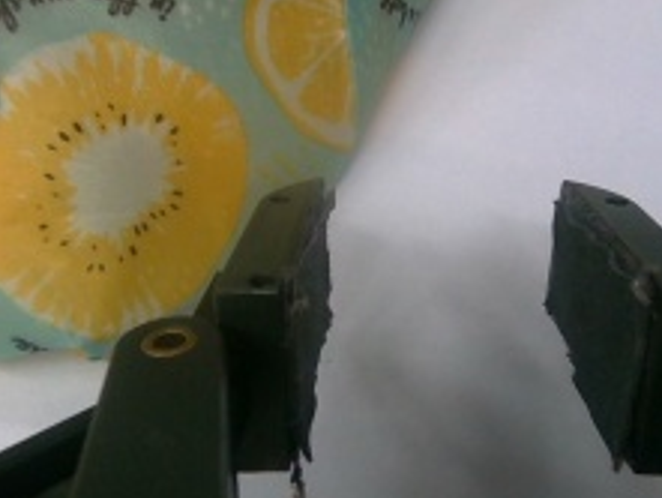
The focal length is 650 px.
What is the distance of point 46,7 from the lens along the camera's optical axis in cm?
10.4

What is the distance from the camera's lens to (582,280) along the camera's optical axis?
0.09 metres

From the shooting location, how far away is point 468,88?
0.491 feet

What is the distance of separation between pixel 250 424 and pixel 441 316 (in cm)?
5.5

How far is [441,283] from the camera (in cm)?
12.6

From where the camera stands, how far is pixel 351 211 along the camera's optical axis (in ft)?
0.45

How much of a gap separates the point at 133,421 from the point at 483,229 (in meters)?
0.09

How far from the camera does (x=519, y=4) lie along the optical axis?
0.531 ft

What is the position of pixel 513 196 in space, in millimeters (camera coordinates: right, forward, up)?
(38, 134, 11)

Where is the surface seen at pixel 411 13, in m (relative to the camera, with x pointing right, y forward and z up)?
(0.018, 0.142, 0.053)

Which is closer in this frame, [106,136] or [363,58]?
[106,136]

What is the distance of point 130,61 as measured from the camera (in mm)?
109

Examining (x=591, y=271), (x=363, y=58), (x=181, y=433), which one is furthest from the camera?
(x=363, y=58)

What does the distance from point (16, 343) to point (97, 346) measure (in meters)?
0.01

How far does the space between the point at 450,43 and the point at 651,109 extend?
0.164 ft

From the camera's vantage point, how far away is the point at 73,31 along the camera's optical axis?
0.346 ft

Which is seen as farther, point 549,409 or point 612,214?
point 549,409

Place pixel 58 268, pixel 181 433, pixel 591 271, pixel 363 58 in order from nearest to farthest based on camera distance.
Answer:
1. pixel 181 433
2. pixel 591 271
3. pixel 58 268
4. pixel 363 58

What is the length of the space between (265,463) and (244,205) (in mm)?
55

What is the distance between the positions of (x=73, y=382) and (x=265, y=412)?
0.206 feet

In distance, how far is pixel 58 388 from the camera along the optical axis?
4.89 inches

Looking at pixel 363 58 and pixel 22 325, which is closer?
pixel 22 325

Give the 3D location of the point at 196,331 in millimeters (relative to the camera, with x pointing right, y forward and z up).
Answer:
(-14, 72, -9)
